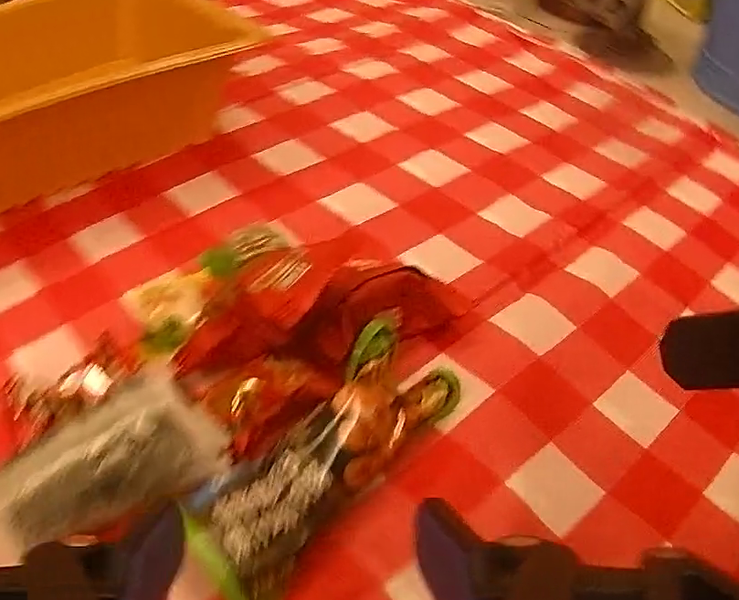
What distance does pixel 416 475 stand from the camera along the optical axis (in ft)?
0.735

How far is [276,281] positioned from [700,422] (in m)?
0.174

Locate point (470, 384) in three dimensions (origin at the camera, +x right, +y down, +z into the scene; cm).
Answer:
(3.8, 3.2, 25.4)

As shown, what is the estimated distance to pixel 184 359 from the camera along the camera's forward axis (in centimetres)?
24.1

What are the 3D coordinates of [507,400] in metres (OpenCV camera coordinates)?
(0.052, 0.037, 0.249)

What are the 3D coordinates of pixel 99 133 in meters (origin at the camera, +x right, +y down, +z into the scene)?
(-0.134, -0.086, 0.318)

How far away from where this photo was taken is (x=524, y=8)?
0.586 meters

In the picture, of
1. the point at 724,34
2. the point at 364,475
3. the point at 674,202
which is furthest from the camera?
the point at 724,34

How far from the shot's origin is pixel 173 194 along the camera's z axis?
0.338 m

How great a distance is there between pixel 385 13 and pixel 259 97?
0.180 metres

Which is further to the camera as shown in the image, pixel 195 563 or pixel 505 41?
pixel 505 41

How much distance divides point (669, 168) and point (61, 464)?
0.365 metres

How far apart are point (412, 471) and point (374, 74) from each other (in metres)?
0.305

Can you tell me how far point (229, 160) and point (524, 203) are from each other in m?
0.159

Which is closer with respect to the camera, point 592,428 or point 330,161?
point 592,428

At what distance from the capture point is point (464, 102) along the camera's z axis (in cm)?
42.5

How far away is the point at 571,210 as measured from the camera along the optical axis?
34.2 centimetres

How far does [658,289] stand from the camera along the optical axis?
0.991 ft

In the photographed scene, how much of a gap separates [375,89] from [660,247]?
0.682 feet

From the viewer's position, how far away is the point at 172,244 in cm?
30.8

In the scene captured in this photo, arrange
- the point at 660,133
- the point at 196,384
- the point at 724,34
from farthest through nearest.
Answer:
the point at 724,34 → the point at 660,133 → the point at 196,384

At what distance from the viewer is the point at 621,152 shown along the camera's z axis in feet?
1.291
